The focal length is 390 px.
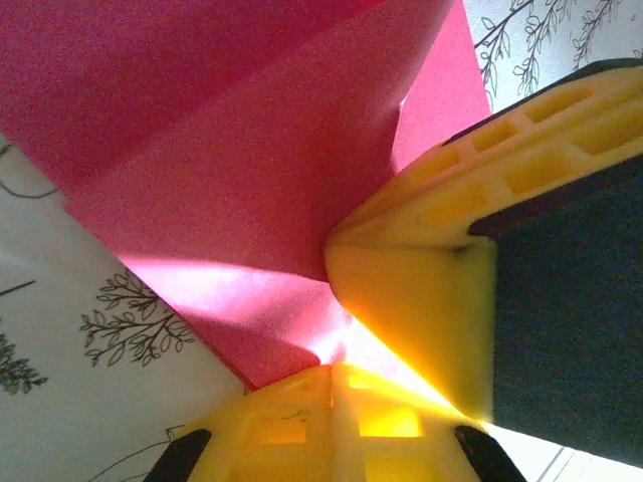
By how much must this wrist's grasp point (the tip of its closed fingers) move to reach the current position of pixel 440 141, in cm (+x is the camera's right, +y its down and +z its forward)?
(2.8, -6.0, 0.6)

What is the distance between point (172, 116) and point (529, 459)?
208 mm

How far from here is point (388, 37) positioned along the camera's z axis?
0.08 m

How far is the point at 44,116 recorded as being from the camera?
0.174 ft

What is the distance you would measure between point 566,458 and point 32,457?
0.25m

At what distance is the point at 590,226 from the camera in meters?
0.04

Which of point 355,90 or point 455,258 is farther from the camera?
point 355,90

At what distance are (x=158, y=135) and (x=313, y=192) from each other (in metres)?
0.03

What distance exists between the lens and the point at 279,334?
82 millimetres

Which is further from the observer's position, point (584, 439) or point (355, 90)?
point (355, 90)

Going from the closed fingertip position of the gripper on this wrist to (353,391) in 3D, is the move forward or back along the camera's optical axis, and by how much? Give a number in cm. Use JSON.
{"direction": "back", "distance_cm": 1.7}

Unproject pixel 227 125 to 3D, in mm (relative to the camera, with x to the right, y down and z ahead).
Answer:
(-17, -20, 67)

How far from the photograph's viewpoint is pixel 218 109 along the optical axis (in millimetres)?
66

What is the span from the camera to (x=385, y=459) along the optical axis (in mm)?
59

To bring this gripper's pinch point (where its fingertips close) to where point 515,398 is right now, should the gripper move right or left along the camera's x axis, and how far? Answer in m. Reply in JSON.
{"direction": "right", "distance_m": 0.028}

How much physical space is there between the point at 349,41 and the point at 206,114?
0.03 m

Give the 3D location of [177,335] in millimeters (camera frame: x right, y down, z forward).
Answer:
(-27, 17, 71)

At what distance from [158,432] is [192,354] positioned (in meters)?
0.02

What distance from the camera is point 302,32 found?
7.2 cm

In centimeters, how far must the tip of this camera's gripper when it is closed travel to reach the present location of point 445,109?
7.3

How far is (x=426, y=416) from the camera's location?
6.7 cm

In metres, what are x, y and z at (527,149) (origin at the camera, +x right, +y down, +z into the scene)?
(0.033, -0.015, 0.063)

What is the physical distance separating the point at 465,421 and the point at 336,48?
7.2 cm

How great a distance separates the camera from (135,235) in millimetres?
63
